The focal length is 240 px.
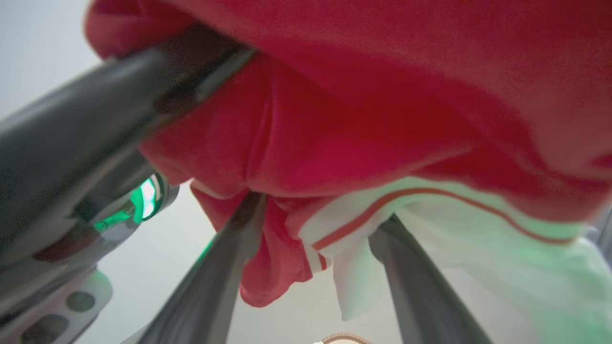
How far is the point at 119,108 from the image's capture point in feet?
0.177

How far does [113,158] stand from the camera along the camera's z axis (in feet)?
0.192

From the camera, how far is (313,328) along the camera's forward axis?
487mm

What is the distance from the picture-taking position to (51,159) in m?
0.052

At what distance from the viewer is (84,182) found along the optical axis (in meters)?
0.057

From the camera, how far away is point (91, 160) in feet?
0.181

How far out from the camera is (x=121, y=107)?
54 millimetres

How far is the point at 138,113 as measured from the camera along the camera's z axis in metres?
0.056

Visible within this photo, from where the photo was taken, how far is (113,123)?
0.055 m
